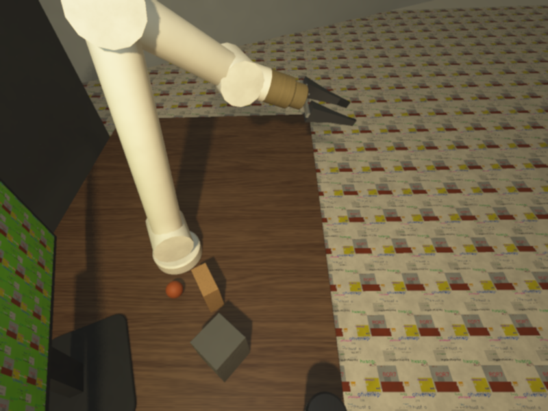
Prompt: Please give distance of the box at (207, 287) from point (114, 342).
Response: 9.2 in

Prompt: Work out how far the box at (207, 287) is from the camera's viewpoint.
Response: 25.8 in

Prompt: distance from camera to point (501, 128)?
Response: 91.7 in

